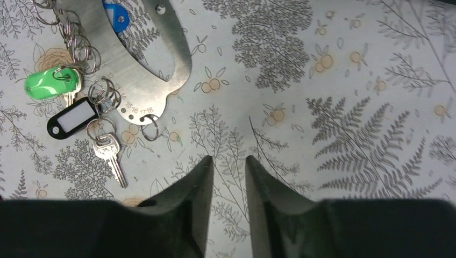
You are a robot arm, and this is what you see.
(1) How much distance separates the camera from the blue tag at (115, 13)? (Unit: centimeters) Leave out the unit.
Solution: 19.0
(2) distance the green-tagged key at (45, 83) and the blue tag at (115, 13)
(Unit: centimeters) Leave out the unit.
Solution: 8.4
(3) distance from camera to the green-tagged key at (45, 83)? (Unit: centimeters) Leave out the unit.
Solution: 19.4
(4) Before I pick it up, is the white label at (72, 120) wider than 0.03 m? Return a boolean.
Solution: false
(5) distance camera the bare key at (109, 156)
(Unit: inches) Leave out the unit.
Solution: 8.3
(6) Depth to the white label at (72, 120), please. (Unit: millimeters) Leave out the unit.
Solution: 201
